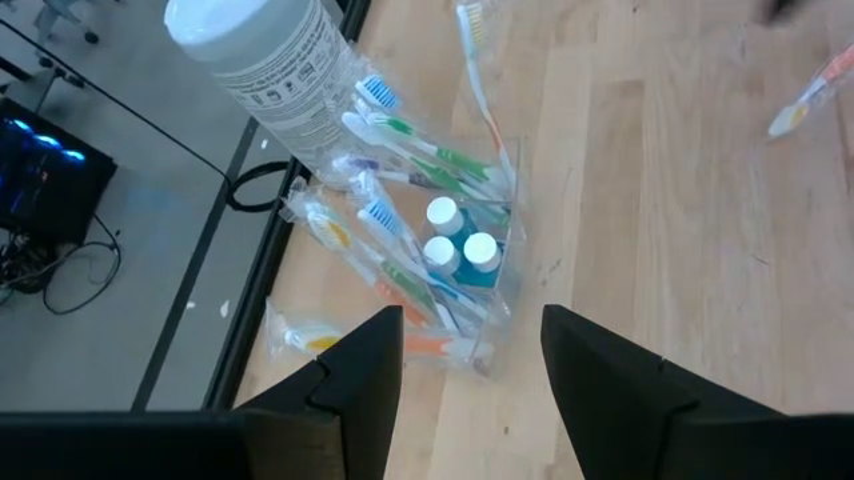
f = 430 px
Input: Determine the left-right offset of the white cylindrical container at (274, 74) from the fingertips. Answer in mm. No need to be exact. Don't use digits.
Output: left: one hundred twenty-six millimetres
Input: Distance the end effector must still advance to draw even with the white cylindrical container at (274, 74)? Answer in mm. No need to be exact. Don't use digits.
Output: two hundred forty-five millimetres
Input: From the fingertips, how far forward (along the gripper axis) is the blue toothpaste tubes at (459, 254)? Answer in mm. No need to be exact. Don't use digits.
Output: one hundred eighty-nine millimetres
